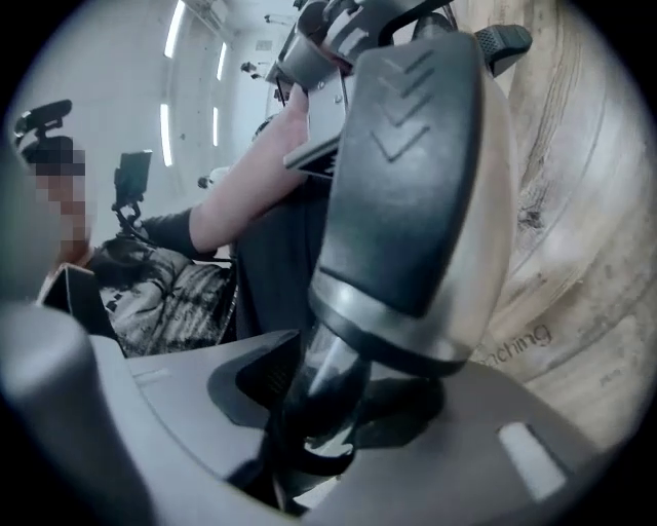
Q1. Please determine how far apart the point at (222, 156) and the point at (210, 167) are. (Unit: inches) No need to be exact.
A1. 22 inches

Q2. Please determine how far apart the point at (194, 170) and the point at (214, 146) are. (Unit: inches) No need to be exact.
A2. 41 inches

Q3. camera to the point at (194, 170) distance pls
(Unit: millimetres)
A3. 3522 millimetres

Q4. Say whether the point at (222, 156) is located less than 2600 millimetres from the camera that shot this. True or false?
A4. False

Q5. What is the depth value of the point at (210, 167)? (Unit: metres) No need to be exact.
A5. 4.16 metres

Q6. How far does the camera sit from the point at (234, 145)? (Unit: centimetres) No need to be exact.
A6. 396 centimetres

